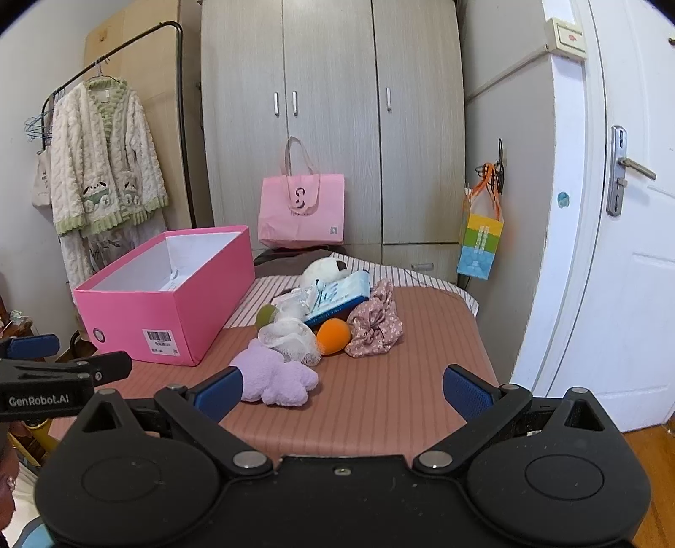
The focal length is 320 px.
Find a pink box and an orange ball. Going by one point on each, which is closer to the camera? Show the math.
Pink box: at (160, 305), depth ≈ 32.7 cm
Orange ball: at (333, 335), depth ≈ 38.8 cm
Compare the depths: 32.7 < 38.8
Answer: pink box
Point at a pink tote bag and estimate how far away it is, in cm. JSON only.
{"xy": [301, 208], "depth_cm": 109.9}
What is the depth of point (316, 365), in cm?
37.8
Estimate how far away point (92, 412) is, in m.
0.06
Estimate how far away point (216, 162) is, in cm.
112.2
